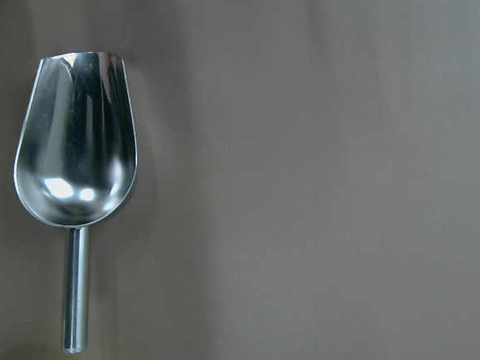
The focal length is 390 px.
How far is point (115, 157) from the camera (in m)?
0.32
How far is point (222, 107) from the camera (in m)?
0.34
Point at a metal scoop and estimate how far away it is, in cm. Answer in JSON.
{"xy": [75, 147], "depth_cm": 31.8}
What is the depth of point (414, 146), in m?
0.34
